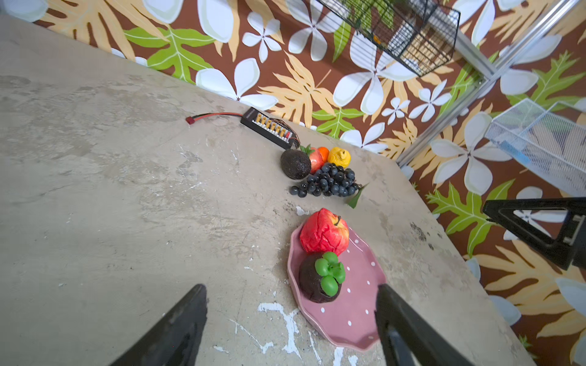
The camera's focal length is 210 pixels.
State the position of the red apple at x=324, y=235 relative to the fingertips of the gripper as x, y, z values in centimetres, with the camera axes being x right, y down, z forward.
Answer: (4.8, 2.4, 20.5)
